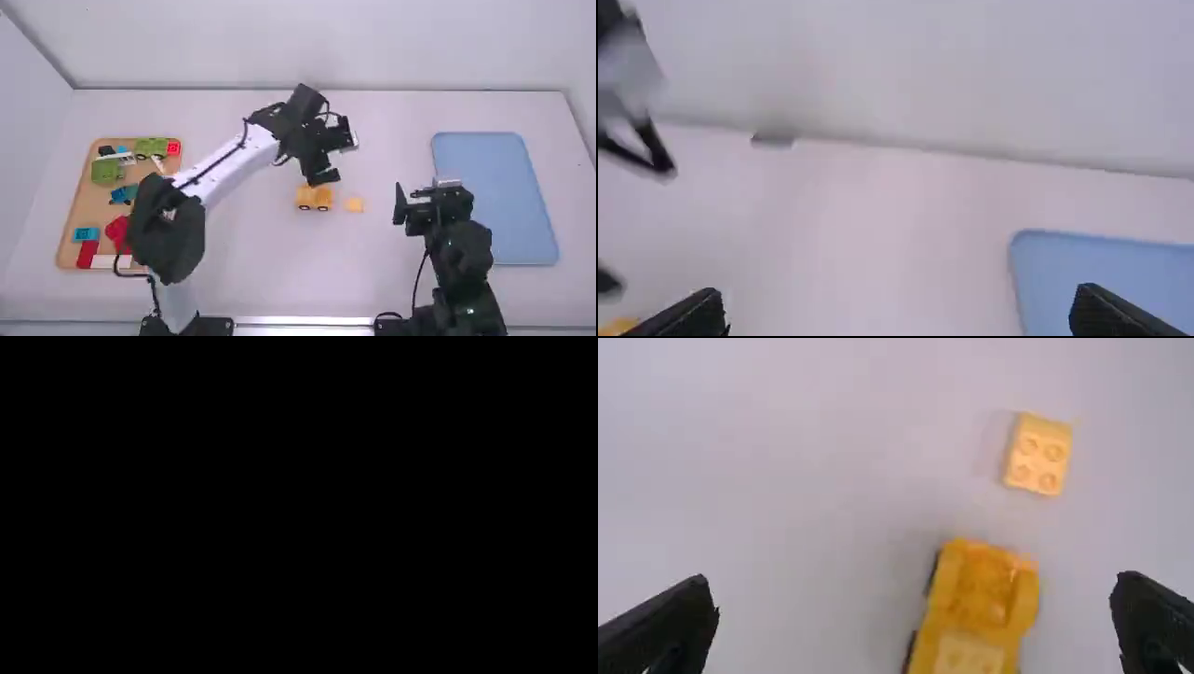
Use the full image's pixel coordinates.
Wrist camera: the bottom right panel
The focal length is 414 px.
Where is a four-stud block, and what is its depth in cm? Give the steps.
Pixel: (1038, 454)
Endpoints: (1029, 490), (1045, 417)
Apparent size = sqrt((1045 - 1029)^2 + (490 - 417)^2) = 75 px
Real size ≈ 4.2 cm
Distance from the camera = focal length * real size / apparent size = 414 * 4.2 / 75 = 23.2 cm
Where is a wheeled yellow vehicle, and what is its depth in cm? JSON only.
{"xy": [978, 606], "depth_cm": 20.6}
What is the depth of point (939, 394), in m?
0.249
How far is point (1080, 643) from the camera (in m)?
0.227
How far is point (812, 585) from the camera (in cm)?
23.7
